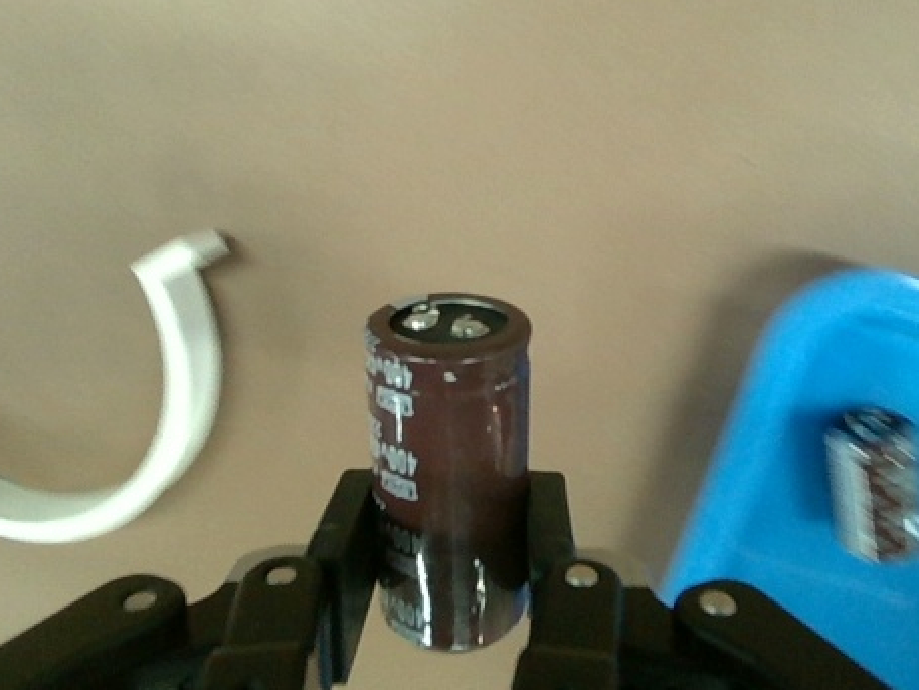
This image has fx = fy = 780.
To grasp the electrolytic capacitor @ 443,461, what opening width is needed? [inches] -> 1.1
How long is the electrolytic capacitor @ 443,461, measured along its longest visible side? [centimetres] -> 6.6
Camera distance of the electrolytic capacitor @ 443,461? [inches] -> 5.2
